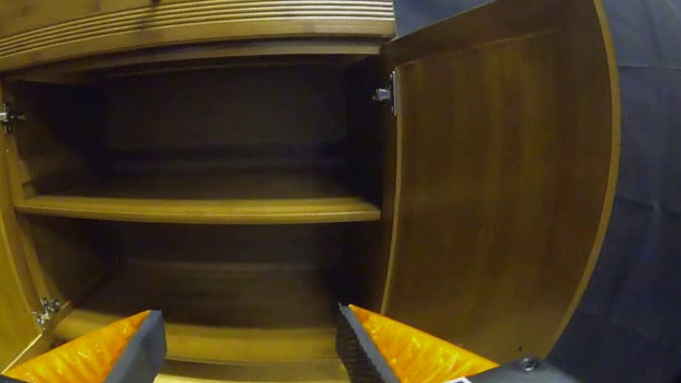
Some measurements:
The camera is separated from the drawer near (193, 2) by 326 mm.
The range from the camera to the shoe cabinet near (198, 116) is 728 mm.
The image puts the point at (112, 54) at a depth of 332 mm.
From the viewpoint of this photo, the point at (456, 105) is 279 mm away.
